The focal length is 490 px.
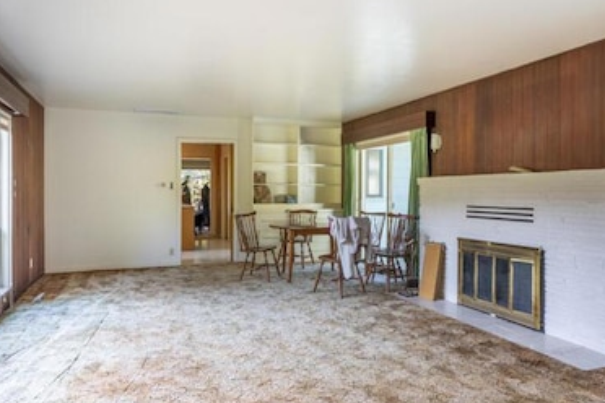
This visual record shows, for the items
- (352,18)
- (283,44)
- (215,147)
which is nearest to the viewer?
(352,18)

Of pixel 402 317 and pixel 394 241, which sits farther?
pixel 394 241

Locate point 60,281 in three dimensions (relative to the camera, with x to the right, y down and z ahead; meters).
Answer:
(-3.02, 1.01, 6.18)

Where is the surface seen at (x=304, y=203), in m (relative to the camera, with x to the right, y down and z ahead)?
(0.05, 0.04, 8.00)

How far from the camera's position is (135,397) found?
2726mm

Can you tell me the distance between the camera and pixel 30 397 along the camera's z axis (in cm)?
275

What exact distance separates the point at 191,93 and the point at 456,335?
12.9 ft

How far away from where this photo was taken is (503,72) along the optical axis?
461 centimetres

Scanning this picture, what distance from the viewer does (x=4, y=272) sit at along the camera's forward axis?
4859mm

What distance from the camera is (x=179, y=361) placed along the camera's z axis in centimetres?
329

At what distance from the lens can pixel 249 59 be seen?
426cm

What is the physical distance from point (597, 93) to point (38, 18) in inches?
161

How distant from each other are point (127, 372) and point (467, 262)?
3.30 meters

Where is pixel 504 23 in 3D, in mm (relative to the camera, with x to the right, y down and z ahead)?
(1393, -1224, 3286)

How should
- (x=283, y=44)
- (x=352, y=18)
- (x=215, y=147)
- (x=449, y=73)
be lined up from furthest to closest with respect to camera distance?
(x=215, y=147) → (x=449, y=73) → (x=283, y=44) → (x=352, y=18)

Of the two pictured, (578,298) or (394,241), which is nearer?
(578,298)

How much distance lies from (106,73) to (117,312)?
2.33 meters

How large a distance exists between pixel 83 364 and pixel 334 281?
11.1 feet

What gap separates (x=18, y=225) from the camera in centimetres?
528

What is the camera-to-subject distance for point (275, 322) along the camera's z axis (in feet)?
13.9

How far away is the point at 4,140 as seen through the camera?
4.83 metres

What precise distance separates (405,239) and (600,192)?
253cm
